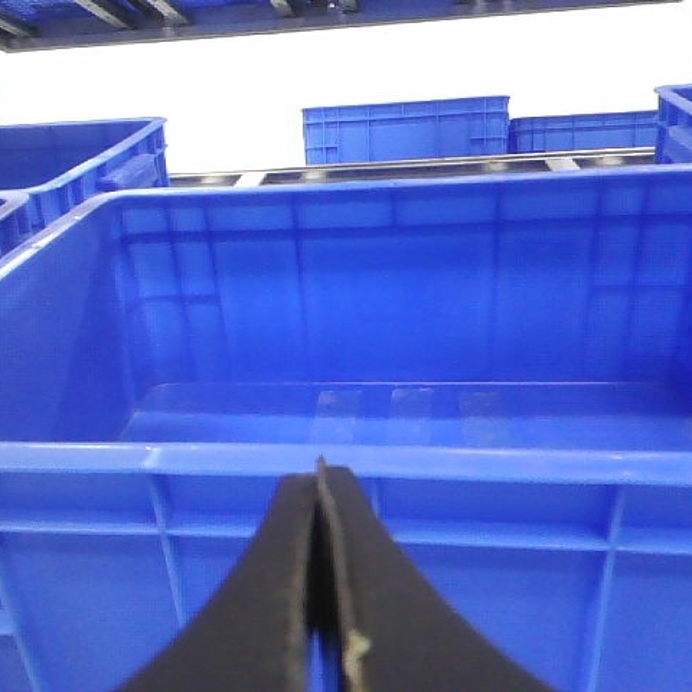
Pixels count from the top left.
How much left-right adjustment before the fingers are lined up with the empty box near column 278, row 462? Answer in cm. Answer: left 1.1 cm
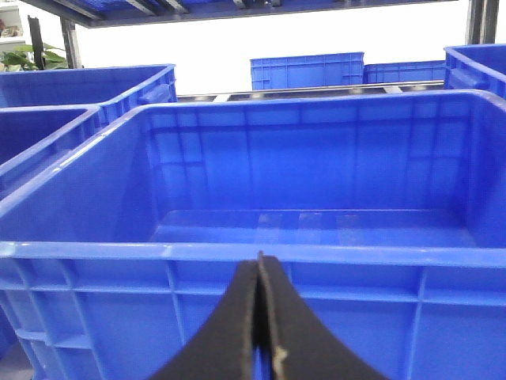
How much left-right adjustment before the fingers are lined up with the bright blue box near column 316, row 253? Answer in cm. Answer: right 3.2 cm
